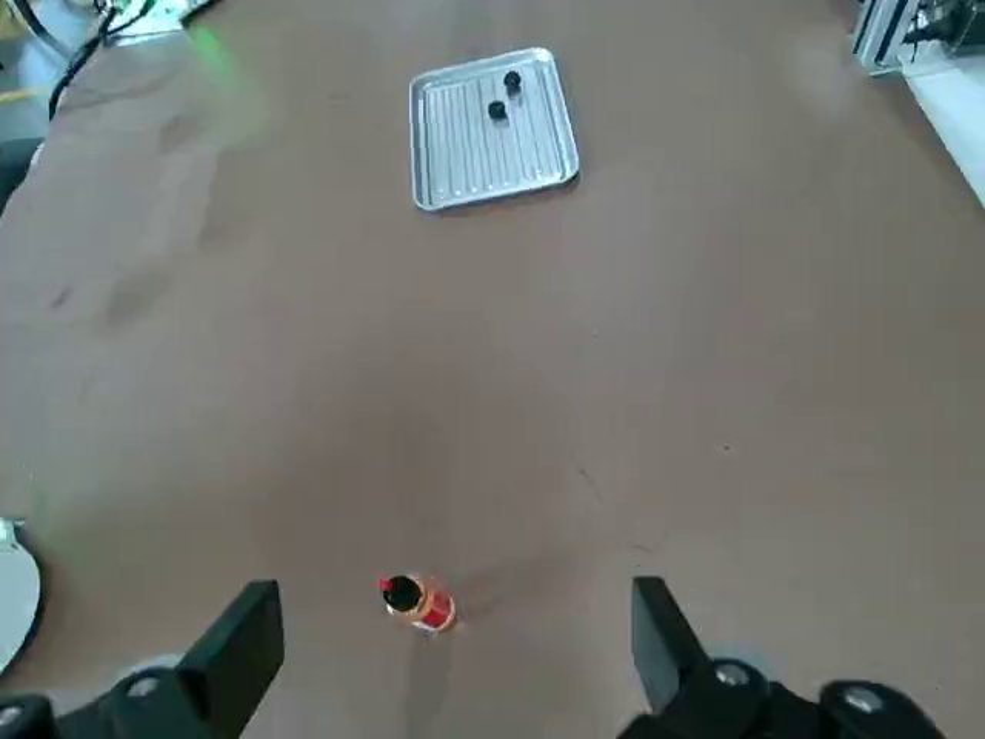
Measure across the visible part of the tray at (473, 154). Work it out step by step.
True size ≈ 19.9 cm
Opposite edges: (412, 144), (567, 112)
Size in the image = √((567 − 412)² + (144 − 112)²) = 158 px
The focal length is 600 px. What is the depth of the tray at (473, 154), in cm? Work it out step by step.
Distance = focal length × true size ÷ size in the image = 600 × 19.9 ÷ 158 = 75.6 cm
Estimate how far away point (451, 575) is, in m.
0.502
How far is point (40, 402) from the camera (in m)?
0.677
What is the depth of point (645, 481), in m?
0.510
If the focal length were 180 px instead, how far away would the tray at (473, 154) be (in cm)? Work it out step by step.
Distance = focal length × true size ÷ size in the image = 180 × 19.9 ÷ 158 = 22.7 cm
